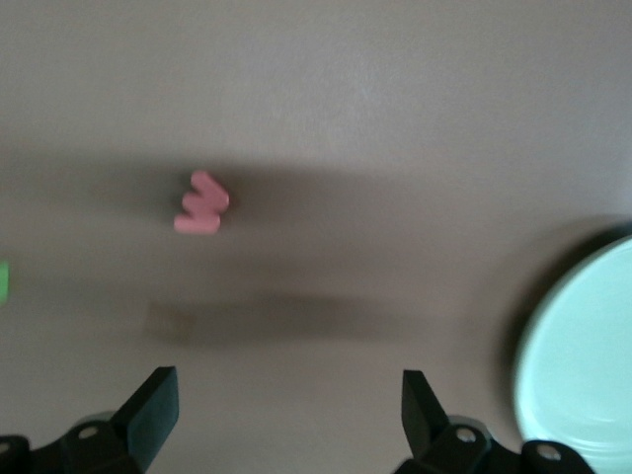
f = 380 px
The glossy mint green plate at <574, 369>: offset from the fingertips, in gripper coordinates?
19.0 centimeters to the right, 4.3 centimeters down, 9.4 centimeters forward.
